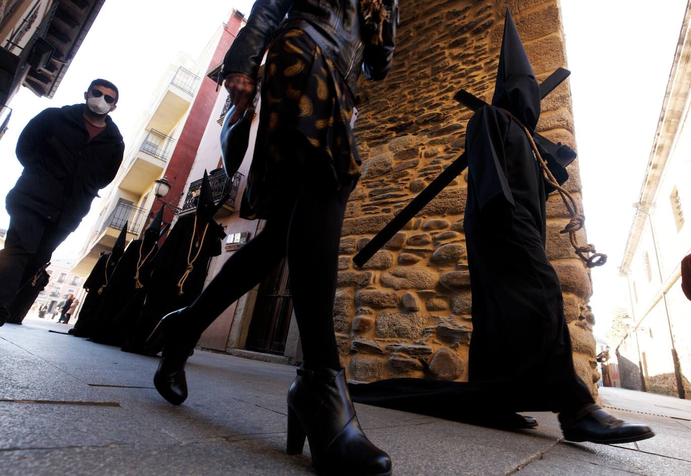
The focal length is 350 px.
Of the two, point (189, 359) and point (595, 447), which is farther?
point (189, 359)

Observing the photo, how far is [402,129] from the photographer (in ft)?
12.6

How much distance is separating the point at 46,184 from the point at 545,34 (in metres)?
4.31

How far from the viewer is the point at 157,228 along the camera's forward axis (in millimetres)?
3906

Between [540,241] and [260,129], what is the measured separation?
124 cm

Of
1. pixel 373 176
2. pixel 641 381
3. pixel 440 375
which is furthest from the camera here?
pixel 641 381

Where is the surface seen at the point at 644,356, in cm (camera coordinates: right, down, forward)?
(1547, 614, 1795)

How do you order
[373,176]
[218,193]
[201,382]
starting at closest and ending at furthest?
[201,382] < [373,176] < [218,193]

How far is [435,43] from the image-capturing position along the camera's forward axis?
4.04 m

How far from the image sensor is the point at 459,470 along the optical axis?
0.73 metres

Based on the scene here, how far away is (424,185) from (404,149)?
1.79 ft

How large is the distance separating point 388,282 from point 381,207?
828 mm

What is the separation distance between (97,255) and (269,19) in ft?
71.1

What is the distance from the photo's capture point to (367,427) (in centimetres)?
106

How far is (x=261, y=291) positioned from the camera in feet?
22.1

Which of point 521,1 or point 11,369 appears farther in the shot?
point 521,1

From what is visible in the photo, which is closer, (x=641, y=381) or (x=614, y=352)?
(x=641, y=381)

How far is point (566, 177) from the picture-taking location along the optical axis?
76.4 inches

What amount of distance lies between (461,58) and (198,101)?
14.9m

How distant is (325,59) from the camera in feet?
3.09

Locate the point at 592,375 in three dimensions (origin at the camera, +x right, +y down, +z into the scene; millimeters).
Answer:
(1601, 888, 2252)

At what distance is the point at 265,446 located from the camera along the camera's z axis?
701mm

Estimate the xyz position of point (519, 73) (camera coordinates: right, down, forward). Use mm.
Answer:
(933, -878, 1857)
